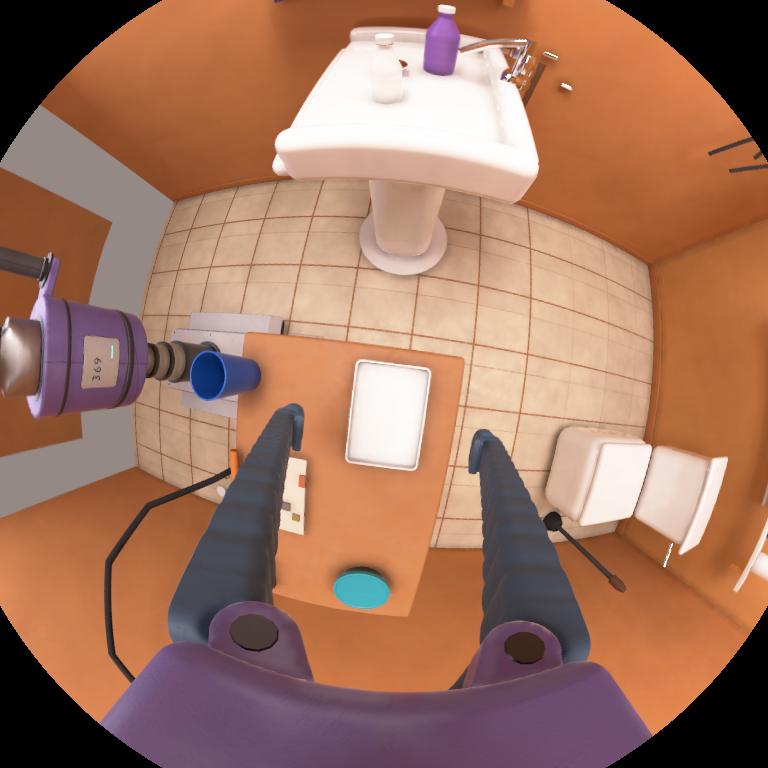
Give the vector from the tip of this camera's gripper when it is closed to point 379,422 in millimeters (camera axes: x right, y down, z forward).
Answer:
(-11, 3, 140)

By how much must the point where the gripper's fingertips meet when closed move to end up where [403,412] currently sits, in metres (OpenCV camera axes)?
(0.028, -0.014, 0.138)

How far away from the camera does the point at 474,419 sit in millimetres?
1233

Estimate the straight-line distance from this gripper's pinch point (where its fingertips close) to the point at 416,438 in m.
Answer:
0.150

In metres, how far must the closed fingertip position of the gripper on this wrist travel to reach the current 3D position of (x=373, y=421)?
0.142

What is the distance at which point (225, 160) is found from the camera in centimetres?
94.2

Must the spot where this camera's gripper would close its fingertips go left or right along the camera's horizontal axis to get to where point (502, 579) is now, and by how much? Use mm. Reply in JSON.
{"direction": "right", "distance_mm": 35}

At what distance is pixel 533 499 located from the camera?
4.067ft

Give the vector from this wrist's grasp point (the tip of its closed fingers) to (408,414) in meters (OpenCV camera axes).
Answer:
(0.036, -0.011, 0.138)

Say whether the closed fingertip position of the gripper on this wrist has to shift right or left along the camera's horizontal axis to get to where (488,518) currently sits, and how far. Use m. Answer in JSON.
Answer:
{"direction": "right", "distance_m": 0.054}

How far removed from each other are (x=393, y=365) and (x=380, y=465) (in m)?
0.164

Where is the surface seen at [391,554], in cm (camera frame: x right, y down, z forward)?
(1.5, 33.3, 44.9)

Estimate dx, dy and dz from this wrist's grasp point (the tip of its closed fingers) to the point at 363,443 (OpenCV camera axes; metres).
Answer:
(-0.038, 0.039, 0.142)

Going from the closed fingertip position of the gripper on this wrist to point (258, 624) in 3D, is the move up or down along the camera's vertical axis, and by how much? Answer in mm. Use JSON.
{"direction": "up", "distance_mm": 16}

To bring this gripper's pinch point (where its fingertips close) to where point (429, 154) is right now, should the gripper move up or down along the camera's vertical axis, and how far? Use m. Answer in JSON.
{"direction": "up", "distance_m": 0.412}

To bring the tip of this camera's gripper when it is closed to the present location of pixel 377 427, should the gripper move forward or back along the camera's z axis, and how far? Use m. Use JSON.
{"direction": "forward", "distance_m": 0.140}

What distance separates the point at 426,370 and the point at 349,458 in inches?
7.64

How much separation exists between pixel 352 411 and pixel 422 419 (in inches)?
4.49

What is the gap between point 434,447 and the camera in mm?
439

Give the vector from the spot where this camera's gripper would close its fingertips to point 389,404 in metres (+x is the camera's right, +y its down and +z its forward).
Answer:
(0.005, -0.027, 0.138)
